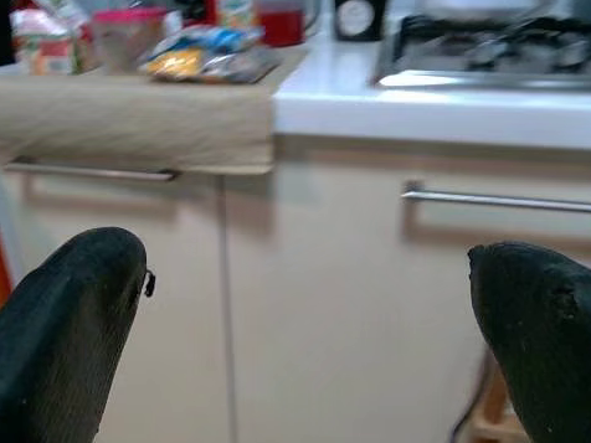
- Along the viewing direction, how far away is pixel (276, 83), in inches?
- Approx. 19.3 inches.
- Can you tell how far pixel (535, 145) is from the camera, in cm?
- Approx. 44.7 centimetres.
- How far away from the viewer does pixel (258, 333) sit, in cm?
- Approx. 60.0 centimetres.
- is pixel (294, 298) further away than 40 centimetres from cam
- Yes.
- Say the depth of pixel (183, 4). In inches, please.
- Approx. 32.1 inches.
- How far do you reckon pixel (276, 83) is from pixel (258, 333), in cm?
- Approx. 29.2 centimetres.
